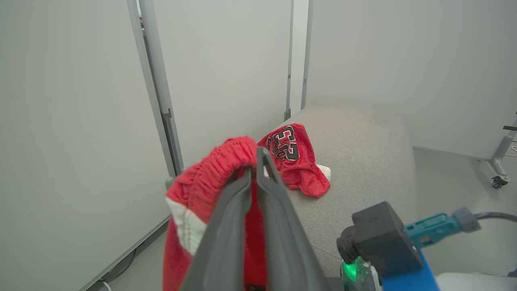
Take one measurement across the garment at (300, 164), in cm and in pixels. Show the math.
Physical size ~ 19.0 cm
Endpoints: (276, 130), (322, 194)
Size in pixels = sqrt((322 - 276)**2 + (194 - 130)**2) = 79 px
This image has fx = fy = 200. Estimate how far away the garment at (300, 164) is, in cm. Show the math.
Depth = focal length * physical size / size in pixels = 200 * 19.0 / 79 = 48.1 cm
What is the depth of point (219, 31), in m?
0.820
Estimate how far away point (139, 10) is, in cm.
56.1
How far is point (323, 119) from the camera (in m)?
0.942
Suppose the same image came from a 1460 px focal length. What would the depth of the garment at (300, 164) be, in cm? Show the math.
Depth = focal length * physical size / size in pixels = 1460 * 19.0 / 79 = 351.1 cm
